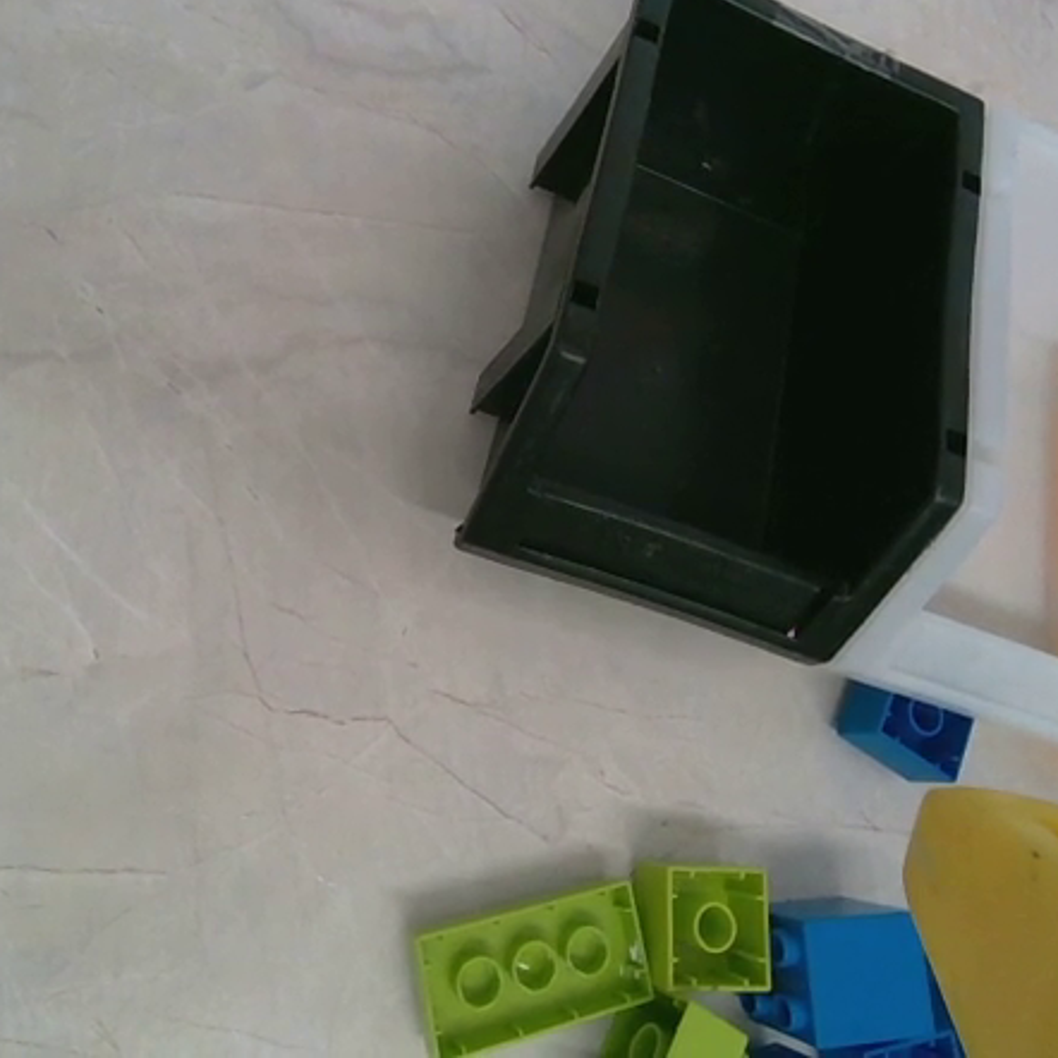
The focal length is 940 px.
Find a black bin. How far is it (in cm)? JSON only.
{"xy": [726, 393], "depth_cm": 33.0}
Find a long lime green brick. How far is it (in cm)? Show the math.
Position in the image: (508, 975)
Endpoints: (424, 999), (639, 940)
Apparent size = sqrt((639 - 424)^2 + (999 - 940)^2) = 223 px
Actual size: about 6.2 cm
Distance from the camera = focal length * actual size / apparent size = 940 * 6.2 / 223 = 26.1 cm
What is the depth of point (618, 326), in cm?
32.5
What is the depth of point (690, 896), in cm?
26.3
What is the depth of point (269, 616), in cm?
26.8
